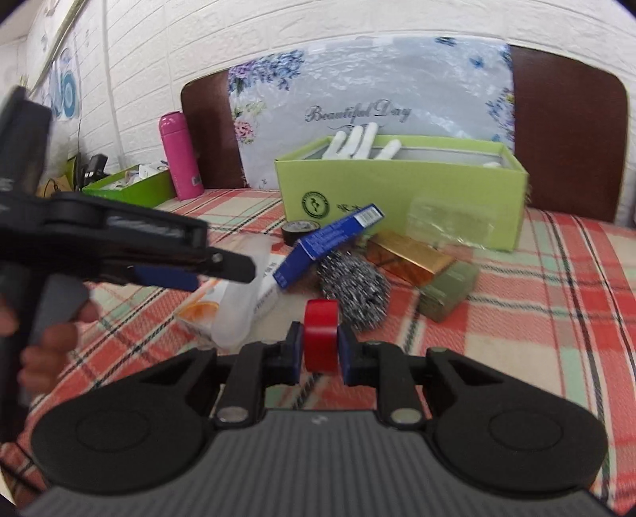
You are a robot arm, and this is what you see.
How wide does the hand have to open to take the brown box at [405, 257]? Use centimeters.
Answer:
~3.7 centimeters
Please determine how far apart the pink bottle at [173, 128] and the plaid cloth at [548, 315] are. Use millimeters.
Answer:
~673 millimeters
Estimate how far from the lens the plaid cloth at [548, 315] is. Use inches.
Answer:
~7.5 inches
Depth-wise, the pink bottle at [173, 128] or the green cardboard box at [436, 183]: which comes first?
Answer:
The green cardboard box
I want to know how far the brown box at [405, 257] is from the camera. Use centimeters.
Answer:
~25.0 centimeters
